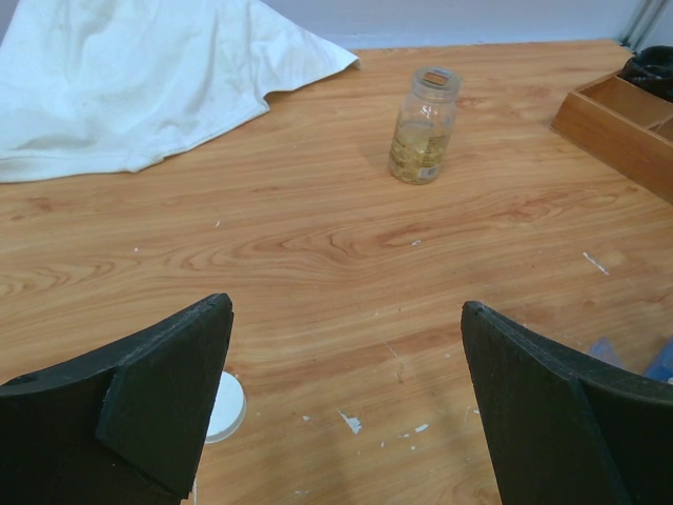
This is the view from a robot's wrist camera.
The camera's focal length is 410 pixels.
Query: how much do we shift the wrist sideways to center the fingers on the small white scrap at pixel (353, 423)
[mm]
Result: 7 millimetres to the right
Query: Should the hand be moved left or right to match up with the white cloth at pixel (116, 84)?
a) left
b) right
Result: a) left
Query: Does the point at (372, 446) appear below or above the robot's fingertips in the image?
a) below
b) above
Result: a) below
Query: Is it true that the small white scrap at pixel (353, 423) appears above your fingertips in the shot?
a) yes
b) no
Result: b) no
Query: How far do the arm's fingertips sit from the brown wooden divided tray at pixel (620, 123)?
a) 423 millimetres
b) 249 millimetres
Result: a) 423 millimetres
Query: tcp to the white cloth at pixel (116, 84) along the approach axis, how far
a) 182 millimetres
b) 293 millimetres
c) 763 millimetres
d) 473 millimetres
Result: b) 293 millimetres
